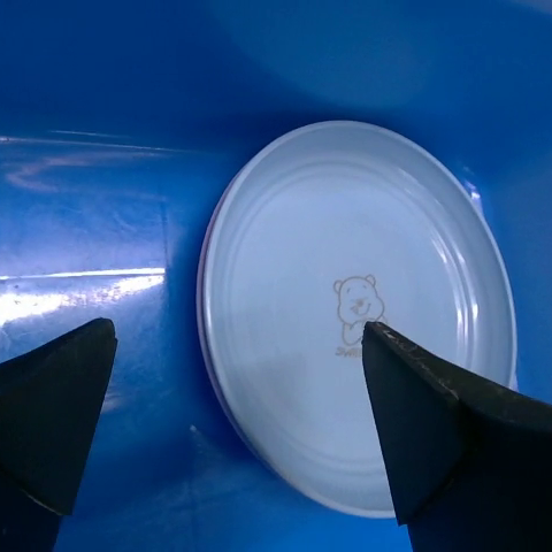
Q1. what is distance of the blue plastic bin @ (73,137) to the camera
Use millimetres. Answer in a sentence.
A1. Relative to the camera, the blue plastic bin sits at a depth of 204 mm.

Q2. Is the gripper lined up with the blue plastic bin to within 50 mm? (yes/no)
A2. No

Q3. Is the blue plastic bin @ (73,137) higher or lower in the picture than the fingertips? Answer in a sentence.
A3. The blue plastic bin @ (73,137) is higher in the picture.

